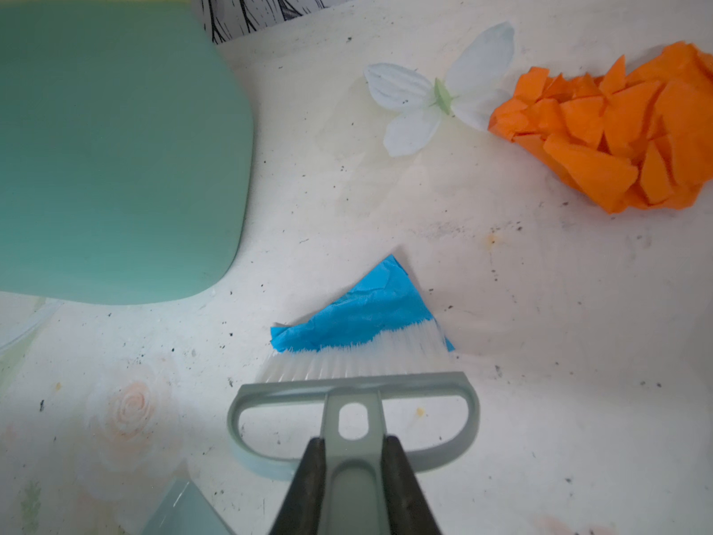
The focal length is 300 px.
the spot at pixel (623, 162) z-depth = 14.9 centimeters.
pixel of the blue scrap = (361, 305)
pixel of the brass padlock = Not in this picture.
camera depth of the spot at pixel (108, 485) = 20.5 centimeters.
